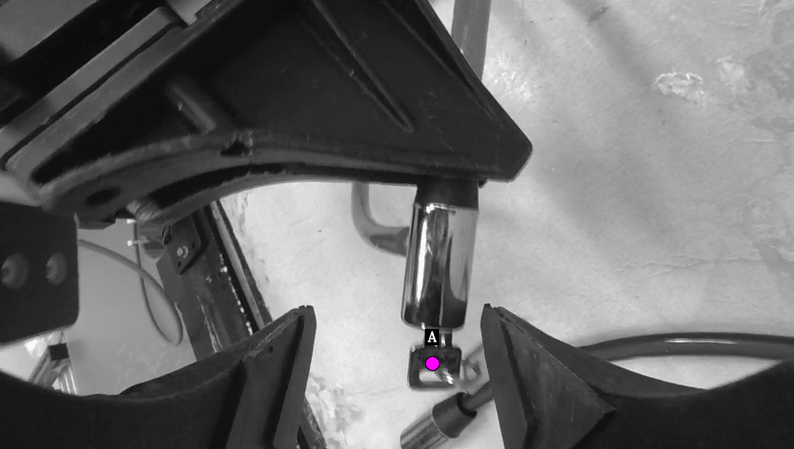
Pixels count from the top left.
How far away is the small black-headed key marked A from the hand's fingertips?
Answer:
Roughly 25 mm.
